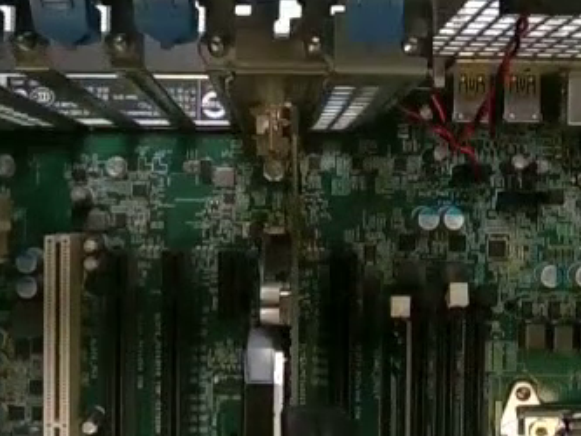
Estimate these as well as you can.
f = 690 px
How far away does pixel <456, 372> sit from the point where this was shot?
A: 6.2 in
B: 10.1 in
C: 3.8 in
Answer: B
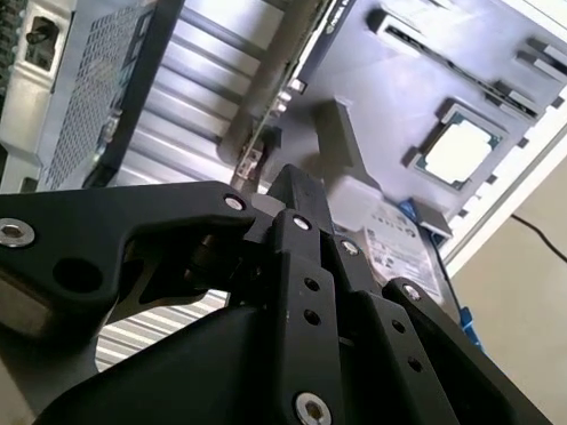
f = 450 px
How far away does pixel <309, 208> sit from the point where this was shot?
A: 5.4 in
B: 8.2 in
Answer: A
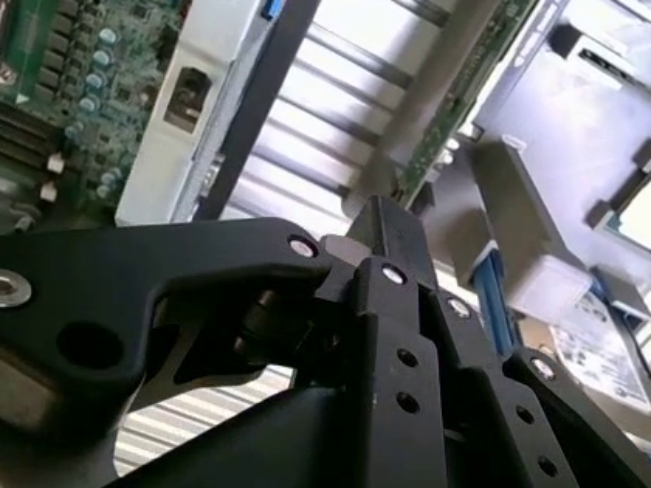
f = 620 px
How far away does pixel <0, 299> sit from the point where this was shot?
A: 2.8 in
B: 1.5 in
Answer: A
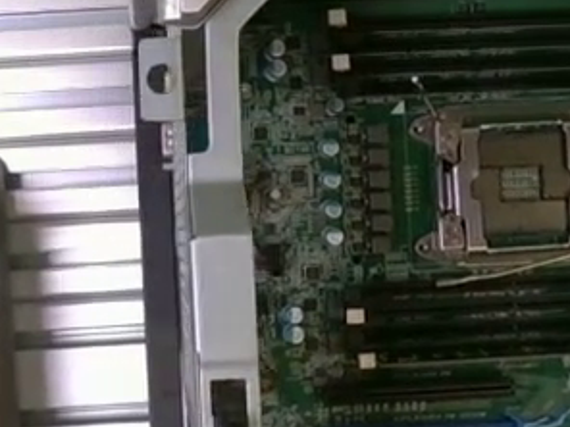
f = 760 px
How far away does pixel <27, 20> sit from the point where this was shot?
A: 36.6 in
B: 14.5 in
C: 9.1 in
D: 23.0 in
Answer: B
